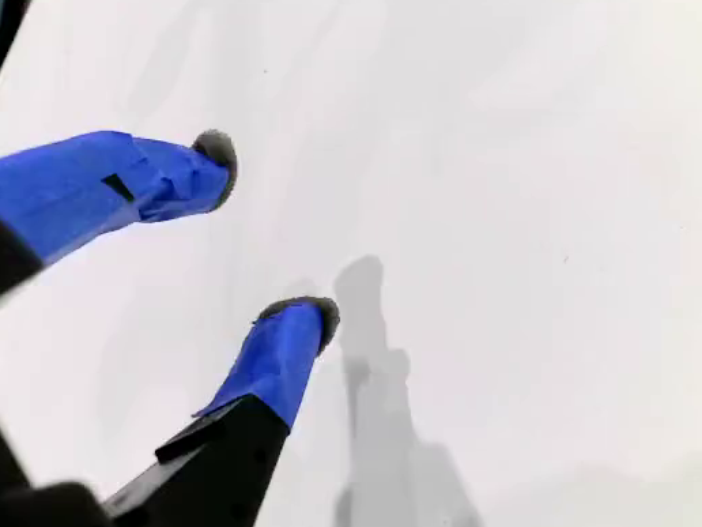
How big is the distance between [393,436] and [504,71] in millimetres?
86

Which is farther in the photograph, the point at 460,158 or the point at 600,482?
the point at 460,158

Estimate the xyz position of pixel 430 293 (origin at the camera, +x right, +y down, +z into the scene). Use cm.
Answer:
(1.8, 0.7, 14.0)

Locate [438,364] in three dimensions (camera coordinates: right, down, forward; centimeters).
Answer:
(1.9, 2.2, 13.6)

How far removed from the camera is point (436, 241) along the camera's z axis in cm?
14.1

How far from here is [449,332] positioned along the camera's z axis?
13.5 centimetres

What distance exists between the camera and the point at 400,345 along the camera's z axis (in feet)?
0.47

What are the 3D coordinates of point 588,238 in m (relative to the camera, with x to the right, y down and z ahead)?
(0.044, -0.005, 0.114)

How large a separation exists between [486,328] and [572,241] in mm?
25

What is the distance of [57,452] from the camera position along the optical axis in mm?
268

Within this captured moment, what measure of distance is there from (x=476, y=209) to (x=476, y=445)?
50 mm

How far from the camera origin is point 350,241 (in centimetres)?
16.0

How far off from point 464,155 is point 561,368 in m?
0.05

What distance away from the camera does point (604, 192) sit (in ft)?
0.37

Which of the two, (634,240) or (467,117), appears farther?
(467,117)

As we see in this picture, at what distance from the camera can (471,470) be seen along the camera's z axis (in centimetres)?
12.5

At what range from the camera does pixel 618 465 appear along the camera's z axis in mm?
103

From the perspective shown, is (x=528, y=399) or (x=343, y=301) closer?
(x=528, y=399)

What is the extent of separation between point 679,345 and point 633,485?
0.02 meters

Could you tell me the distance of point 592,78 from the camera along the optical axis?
0.12m

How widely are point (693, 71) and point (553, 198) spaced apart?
0.03m
